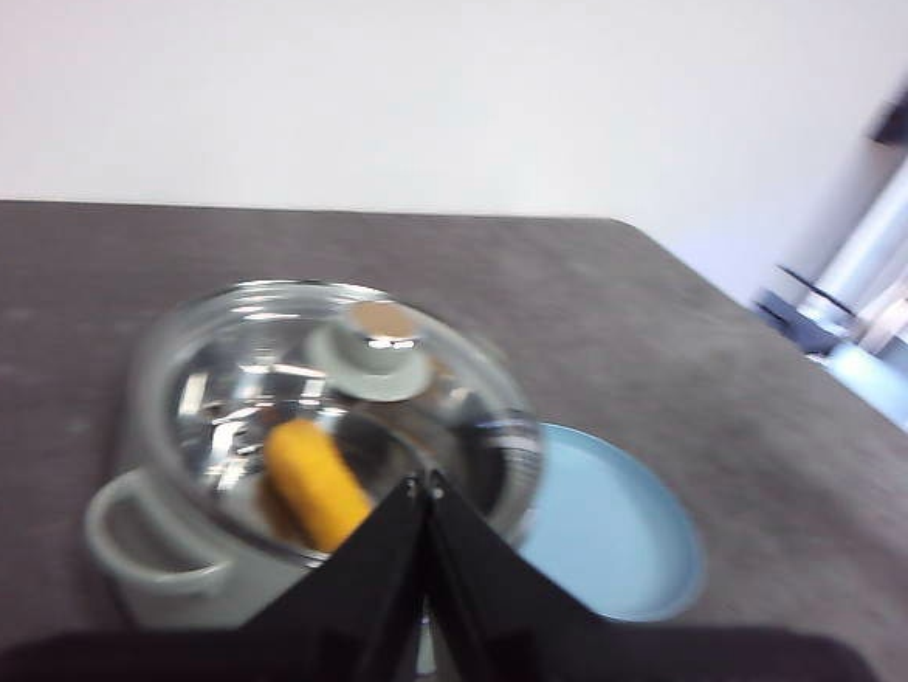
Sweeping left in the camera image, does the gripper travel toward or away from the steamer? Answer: toward
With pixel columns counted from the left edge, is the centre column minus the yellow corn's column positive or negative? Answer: positive
